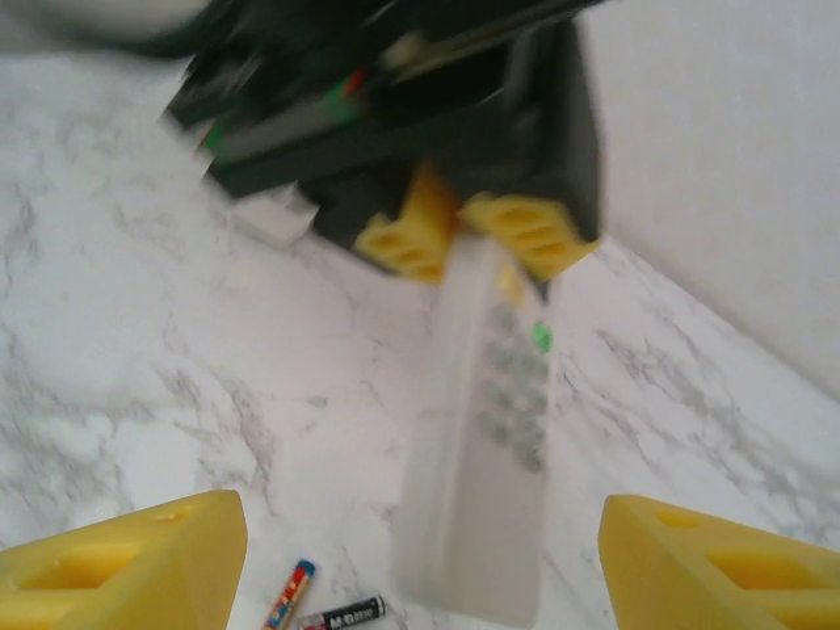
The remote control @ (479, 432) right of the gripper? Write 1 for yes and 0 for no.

1

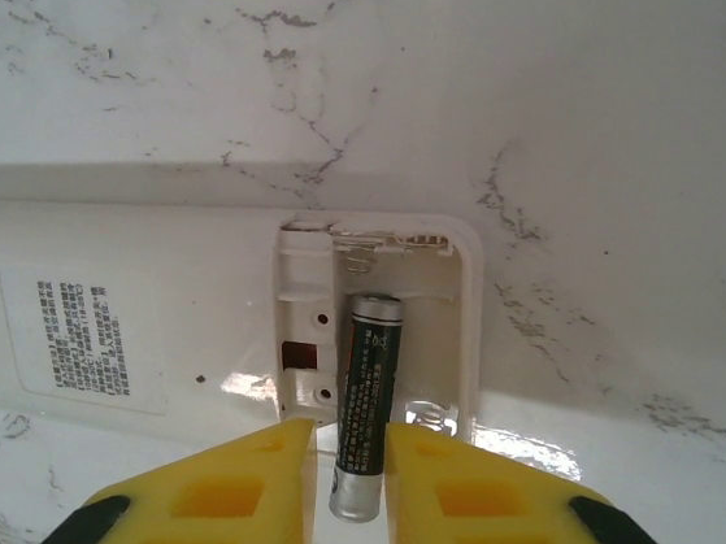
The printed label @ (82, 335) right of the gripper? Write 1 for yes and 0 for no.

0

